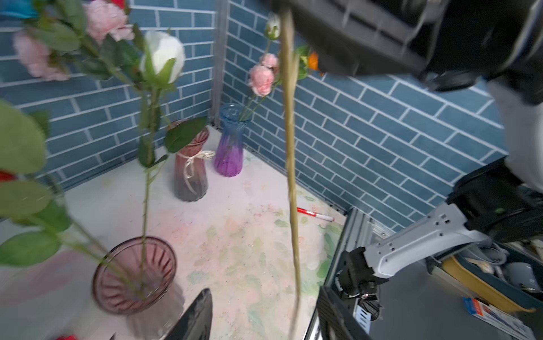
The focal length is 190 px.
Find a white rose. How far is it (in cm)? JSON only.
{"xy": [165, 45], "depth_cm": 22.8}
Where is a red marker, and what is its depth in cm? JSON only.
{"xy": [325, 217], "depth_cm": 69.8}
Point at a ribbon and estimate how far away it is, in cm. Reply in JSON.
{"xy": [204, 155], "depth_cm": 49.6}
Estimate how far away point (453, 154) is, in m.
0.525
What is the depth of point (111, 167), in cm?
62.4
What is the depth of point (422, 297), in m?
0.588
